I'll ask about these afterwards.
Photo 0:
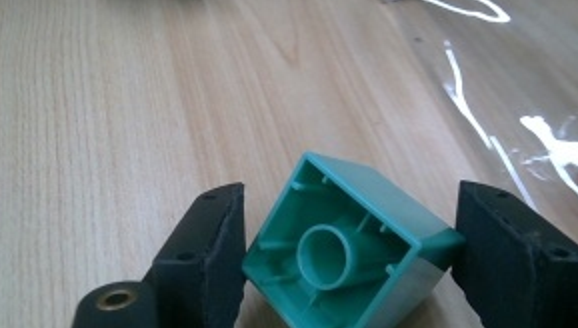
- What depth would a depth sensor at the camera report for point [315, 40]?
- 169 mm or so.
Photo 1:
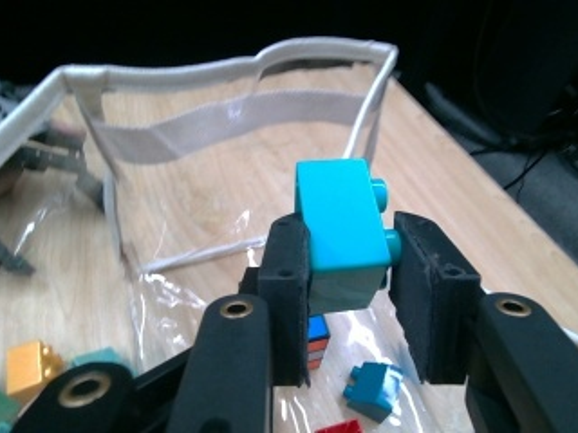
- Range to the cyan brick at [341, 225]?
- Somewhere near 86 mm.
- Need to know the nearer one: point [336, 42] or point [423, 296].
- I'd say point [423, 296].
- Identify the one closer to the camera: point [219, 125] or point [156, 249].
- The closer one is point [219, 125].
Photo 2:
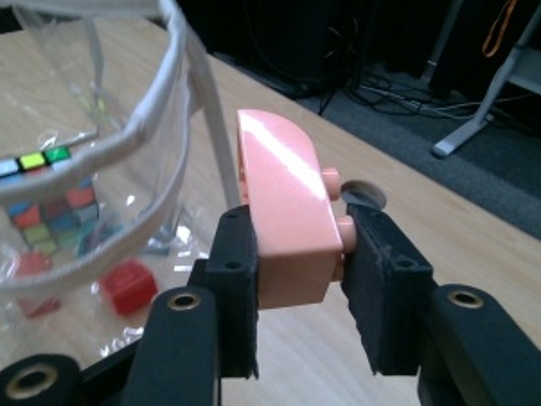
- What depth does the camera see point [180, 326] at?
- Around 60 mm.
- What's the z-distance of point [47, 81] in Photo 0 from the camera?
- I'd estimate 162 mm.
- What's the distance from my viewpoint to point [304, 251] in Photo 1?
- It's about 78 mm away.
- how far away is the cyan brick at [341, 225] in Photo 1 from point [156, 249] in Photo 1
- Roughly 314 mm.
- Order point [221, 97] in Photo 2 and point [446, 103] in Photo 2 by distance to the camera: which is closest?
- It's point [221, 97] in Photo 2.
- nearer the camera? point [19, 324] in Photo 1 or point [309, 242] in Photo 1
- Point [309, 242] in Photo 1 is in front.
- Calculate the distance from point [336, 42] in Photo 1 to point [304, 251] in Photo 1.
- I get 194 mm.
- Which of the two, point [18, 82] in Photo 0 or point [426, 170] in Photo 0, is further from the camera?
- The more distant is point [18, 82] in Photo 0.
